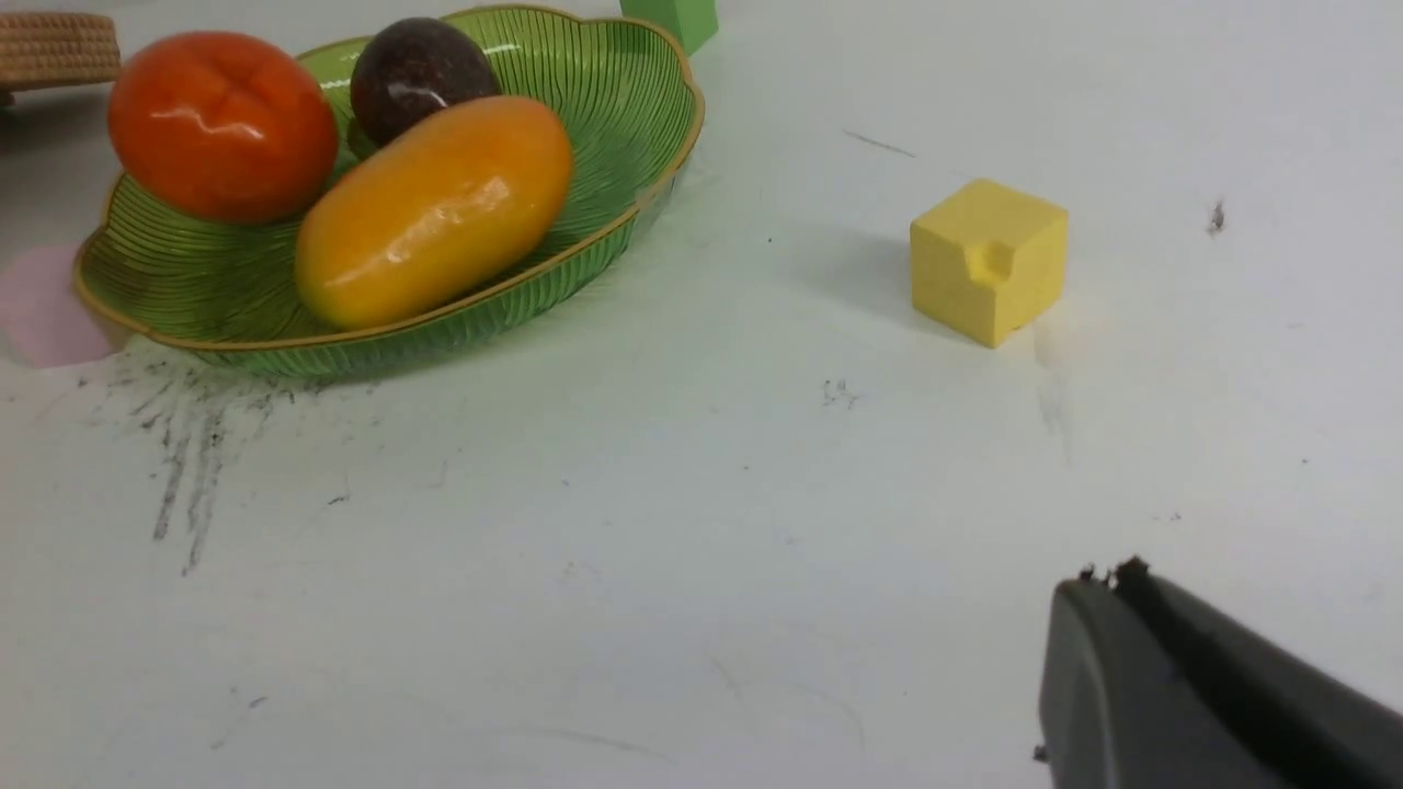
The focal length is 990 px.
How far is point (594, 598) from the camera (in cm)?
27.4
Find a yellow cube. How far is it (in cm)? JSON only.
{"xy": [991, 237], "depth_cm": 30.1}
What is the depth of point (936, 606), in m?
0.255
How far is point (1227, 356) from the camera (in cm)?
30.0
